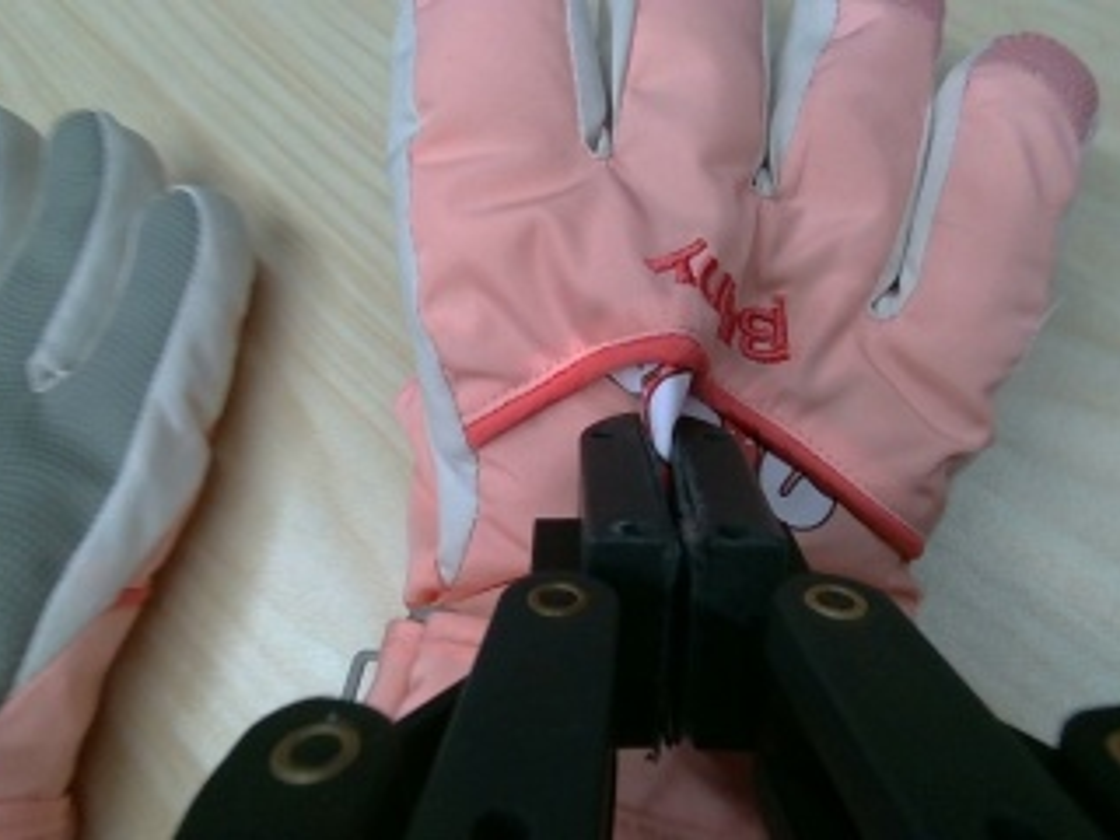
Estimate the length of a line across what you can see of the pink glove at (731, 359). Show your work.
Actual size ≈ 8.4 cm
Edge pixels: (416, 348), (1011, 369)
Apparent size = √((1011 − 416)² + (369 − 348)²) = 595 px
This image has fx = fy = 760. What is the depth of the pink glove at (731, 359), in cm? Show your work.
Distance from the camera = focal length × actual size ÷ apparent size = 760 × 8.4 ÷ 595 = 10.7 cm
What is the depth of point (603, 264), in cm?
10.4
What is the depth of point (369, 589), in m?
0.154
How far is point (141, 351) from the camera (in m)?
0.154
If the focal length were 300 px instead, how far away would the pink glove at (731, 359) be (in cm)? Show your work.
Distance from the camera = focal length × actual size ÷ apparent size = 300 × 8.4 ÷ 595 = 4.2 cm
